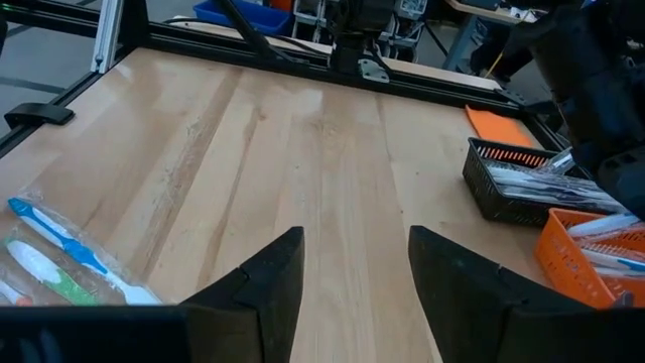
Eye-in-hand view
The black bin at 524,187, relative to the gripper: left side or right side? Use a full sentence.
Horizontally, the black bin at 524,187 is offset from the gripper to the right.

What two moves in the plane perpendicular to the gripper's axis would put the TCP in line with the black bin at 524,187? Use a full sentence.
To center the black bin at 524,187 on the tool axis, the gripper moves 9.1 in right and 3.4 in down.

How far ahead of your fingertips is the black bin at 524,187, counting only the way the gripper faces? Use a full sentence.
Counting only the direction the gripper points, the black bin at 524,187 is ahead of the jaw tips by 10.7 in.

